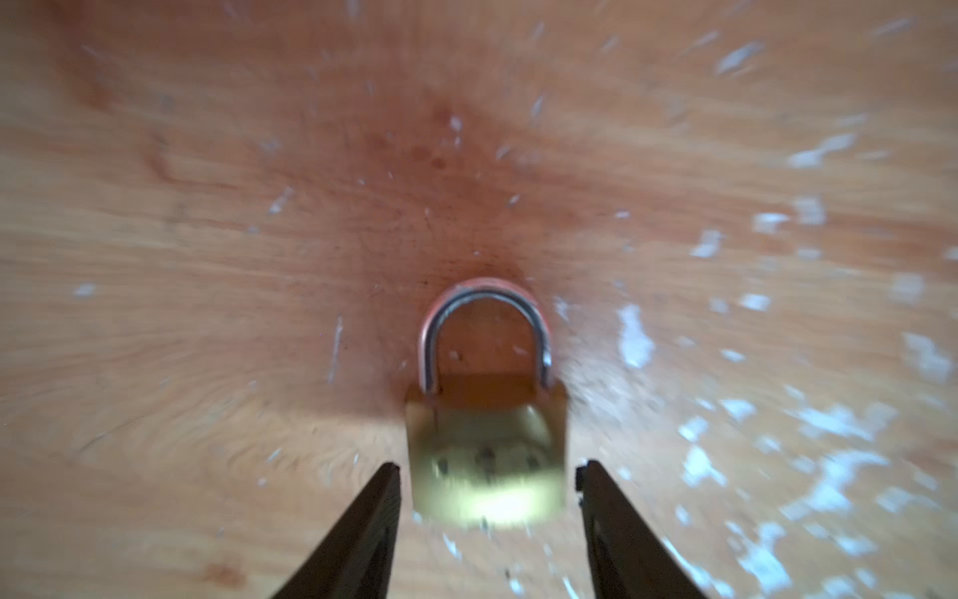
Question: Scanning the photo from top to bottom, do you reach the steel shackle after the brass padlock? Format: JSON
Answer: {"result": "no"}

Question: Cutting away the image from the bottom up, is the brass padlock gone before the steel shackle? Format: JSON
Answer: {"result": "yes"}

